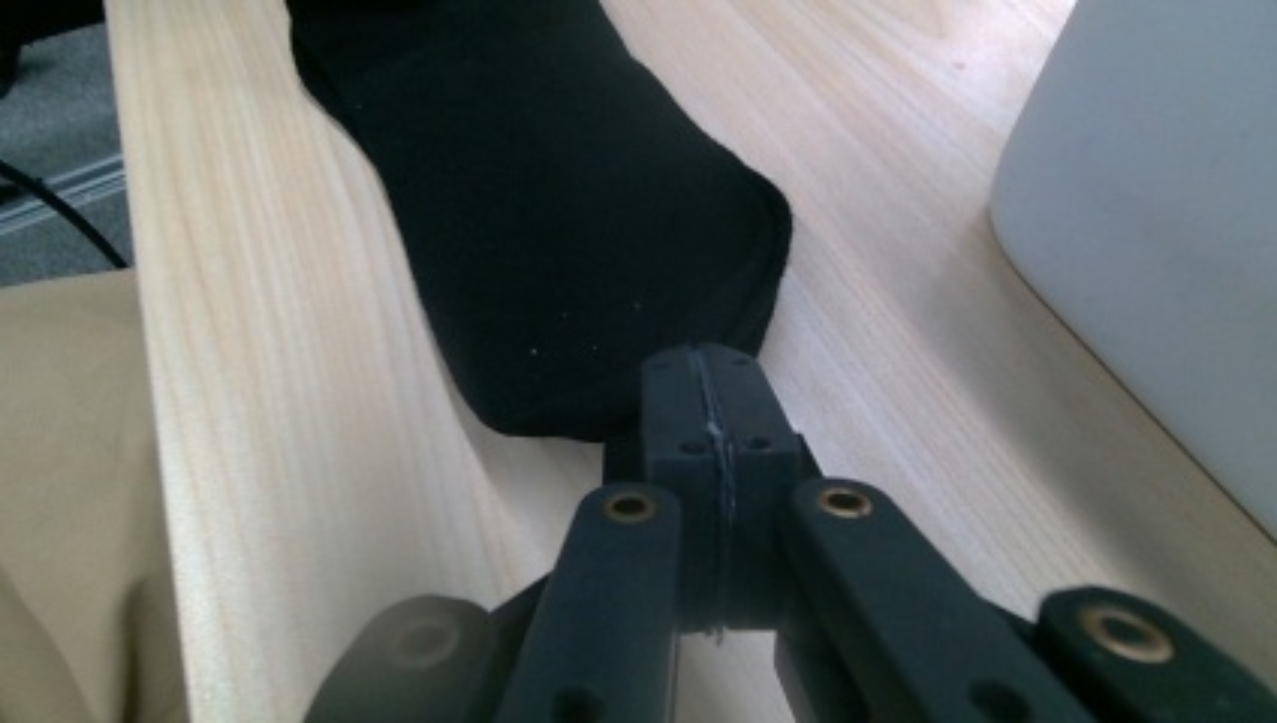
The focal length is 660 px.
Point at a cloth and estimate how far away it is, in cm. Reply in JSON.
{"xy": [91, 658], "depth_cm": 20.2}
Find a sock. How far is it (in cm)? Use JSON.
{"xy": [597, 230], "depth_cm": 16.3}
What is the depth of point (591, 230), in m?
0.163
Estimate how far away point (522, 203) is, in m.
0.169
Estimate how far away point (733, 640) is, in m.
0.121
